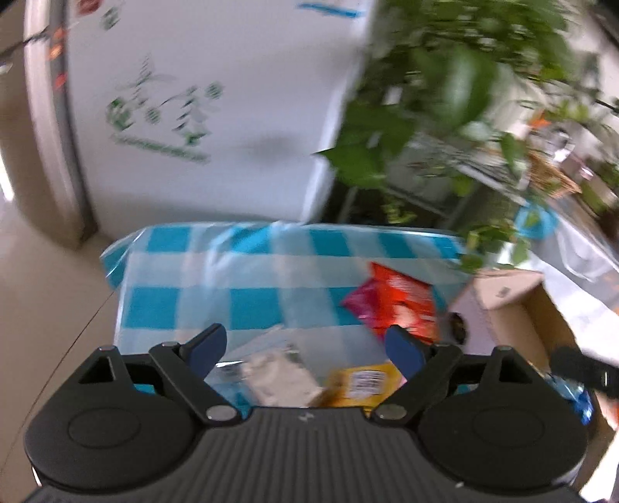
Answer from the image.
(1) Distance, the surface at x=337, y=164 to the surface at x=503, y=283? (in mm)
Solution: 261 millimeters.
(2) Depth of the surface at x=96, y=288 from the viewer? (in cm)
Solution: 55.3 centimeters.
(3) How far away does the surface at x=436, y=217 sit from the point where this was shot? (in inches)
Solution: 25.4 inches.
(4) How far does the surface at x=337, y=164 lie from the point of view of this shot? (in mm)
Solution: 286 millimeters.
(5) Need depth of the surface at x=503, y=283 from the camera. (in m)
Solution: 0.311 meters.
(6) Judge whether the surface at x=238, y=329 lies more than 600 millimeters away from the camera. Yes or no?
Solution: No.
